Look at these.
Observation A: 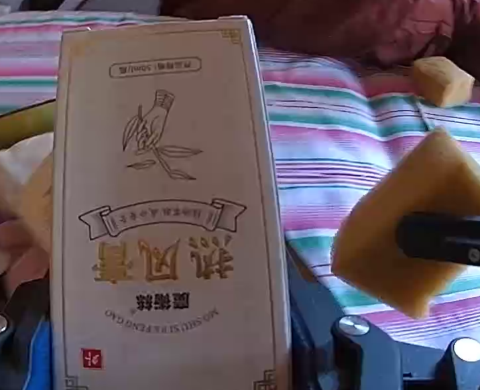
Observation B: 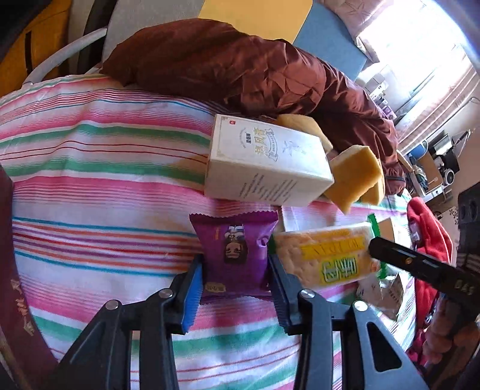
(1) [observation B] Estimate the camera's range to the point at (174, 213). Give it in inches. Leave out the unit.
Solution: 5.4
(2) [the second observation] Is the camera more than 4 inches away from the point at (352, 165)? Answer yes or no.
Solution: Yes.
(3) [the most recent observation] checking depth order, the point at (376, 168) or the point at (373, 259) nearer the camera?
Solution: point at (373, 259)
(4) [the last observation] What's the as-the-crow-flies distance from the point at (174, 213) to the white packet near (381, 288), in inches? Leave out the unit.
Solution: 8.8
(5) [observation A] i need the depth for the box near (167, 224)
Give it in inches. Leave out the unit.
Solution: 3.0
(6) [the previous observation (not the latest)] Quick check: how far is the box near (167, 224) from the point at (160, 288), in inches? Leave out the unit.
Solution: 0.5
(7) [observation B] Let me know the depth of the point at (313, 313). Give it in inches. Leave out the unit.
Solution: 2.4
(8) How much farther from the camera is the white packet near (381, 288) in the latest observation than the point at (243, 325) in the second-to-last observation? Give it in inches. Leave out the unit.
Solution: 2.4
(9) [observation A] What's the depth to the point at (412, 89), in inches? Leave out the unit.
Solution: 17.1
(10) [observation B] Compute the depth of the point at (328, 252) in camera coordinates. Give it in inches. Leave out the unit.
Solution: 5.2
